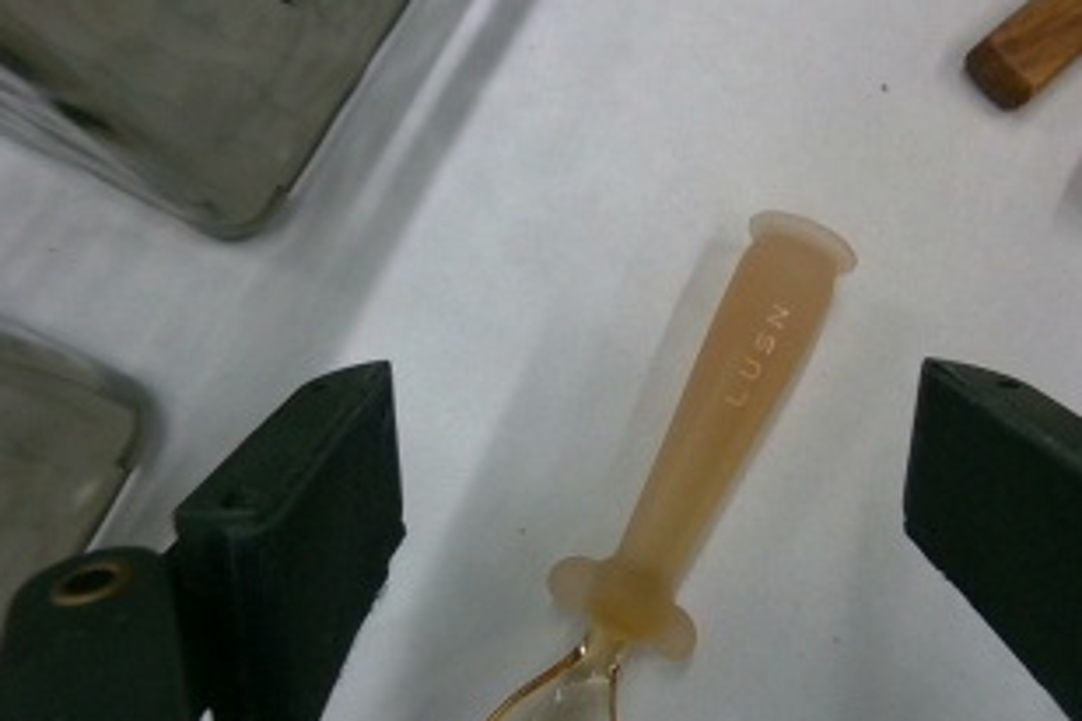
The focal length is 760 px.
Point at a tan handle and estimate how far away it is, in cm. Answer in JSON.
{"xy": [1062, 22], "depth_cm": 15.6}
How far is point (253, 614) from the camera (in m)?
0.065
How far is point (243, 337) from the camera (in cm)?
14.4
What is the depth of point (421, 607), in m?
0.136
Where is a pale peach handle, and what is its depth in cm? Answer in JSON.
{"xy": [618, 589], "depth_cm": 12.9}
